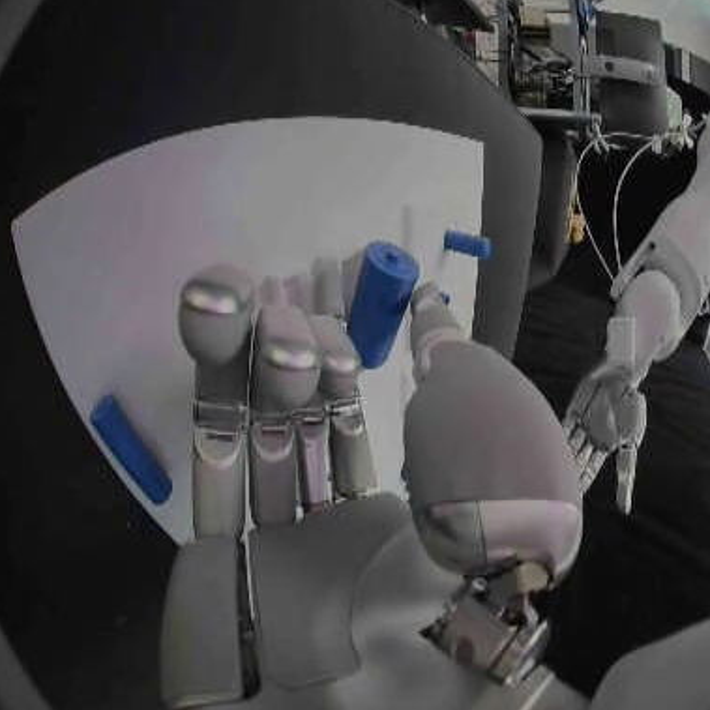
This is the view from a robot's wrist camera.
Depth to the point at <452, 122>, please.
19.1cm
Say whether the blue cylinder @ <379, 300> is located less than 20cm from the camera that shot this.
Yep
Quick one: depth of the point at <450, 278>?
26.0cm
